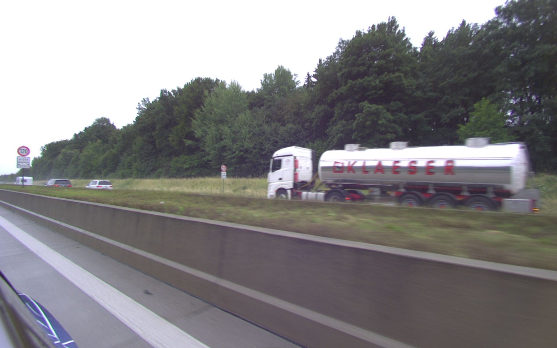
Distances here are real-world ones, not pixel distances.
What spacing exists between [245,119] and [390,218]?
180 feet

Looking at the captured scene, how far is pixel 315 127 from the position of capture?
178 feet

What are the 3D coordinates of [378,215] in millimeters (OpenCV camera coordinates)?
(1517, 593, 4212)

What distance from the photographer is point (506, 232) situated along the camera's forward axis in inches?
116

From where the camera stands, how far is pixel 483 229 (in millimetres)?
3092

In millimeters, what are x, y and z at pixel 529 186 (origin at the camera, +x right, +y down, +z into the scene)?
(9582, 493, 10879)

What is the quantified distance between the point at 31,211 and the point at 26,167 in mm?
14282

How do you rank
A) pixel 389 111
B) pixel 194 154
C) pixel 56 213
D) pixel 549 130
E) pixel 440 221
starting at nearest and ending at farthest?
pixel 440 221 → pixel 56 213 → pixel 549 130 → pixel 389 111 → pixel 194 154

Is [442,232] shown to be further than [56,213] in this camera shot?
No

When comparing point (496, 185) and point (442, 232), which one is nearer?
point (442, 232)

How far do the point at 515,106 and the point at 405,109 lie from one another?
532 inches

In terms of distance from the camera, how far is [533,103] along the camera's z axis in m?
33.7

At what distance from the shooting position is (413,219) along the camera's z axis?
151 inches

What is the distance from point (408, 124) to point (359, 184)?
1199 inches

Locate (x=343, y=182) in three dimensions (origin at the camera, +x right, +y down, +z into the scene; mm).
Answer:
(4135, 543, 17266)

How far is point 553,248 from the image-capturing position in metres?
2.31

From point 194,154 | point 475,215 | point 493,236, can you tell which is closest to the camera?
point 493,236

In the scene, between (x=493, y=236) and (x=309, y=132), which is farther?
(x=309, y=132)

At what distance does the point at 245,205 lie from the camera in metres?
6.31

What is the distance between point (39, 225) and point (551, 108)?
4340 centimetres

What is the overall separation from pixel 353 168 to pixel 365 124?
2505 centimetres

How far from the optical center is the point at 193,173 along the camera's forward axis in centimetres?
6659

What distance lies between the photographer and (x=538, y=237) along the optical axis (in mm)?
2701
